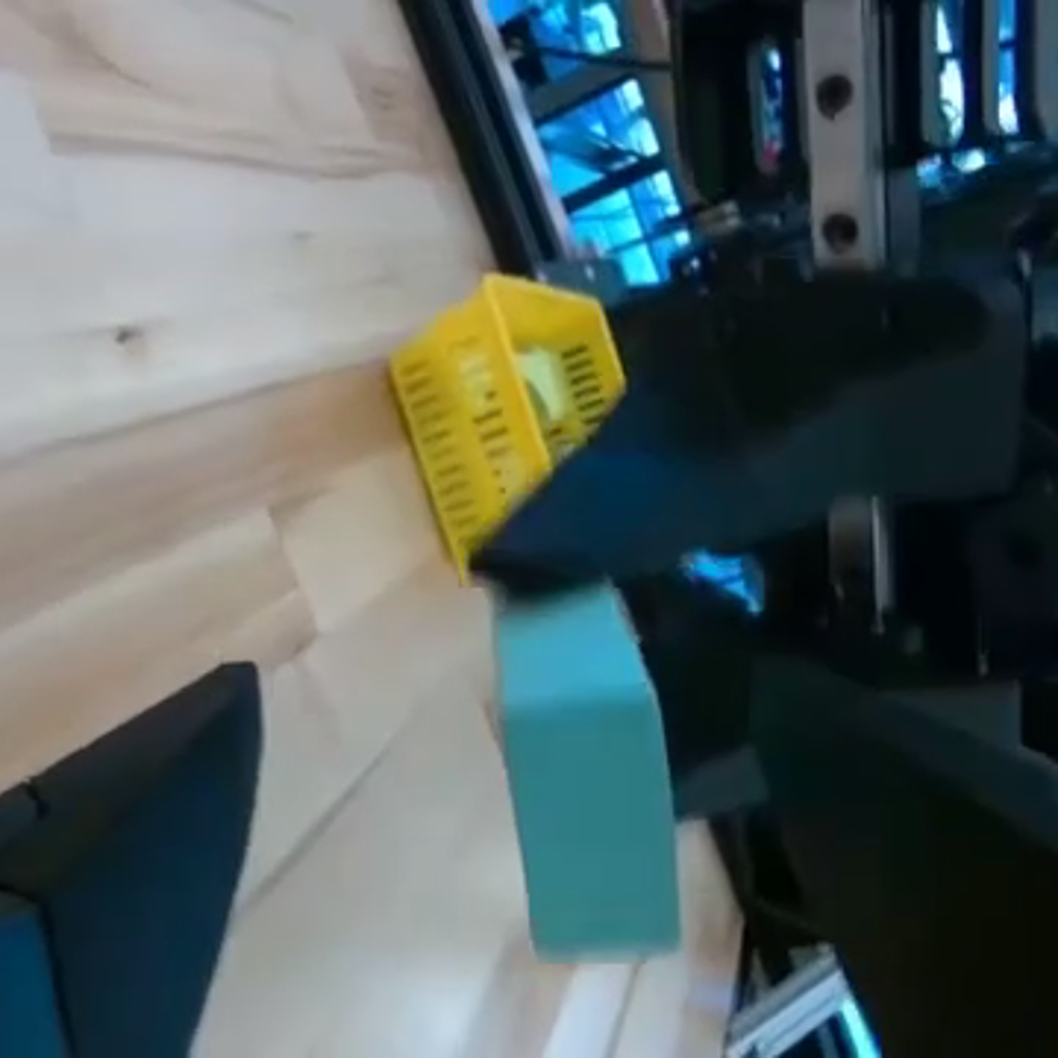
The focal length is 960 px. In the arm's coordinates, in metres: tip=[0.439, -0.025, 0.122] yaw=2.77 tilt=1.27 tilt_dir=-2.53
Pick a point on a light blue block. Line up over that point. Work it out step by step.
Light blue block: at (583, 745)
Where the gripper would land: (508, 705)
Gap right in the picture ≈ -0.003 m
Gap up in the picture ≈ -0.008 m
Picture right, in the arm's axes = (cos(yaw), sin(yaw)) = (cos(2.77), sin(2.77)) = (-0.932, 0.363)
Picture up, in the arm's axes = (-sin(yaw), cos(yaw)) = (-0.363, -0.932)
Move = gap right × picture right + gap up × picture up = -0.003 × (-0.932, 0.363) + (-0.008) × (-0.363, -0.932) = (0.006, 0.006) m
Goal = tip + move = (0.439, -0.025) + (0.006, 0.006) = (0.445, -0.019) m
Length of the move = √(0.006² + 0.006²) = 0.008 m
Lined up to begin with (within 0.02 m)? 0.008 < 0.02, so yes
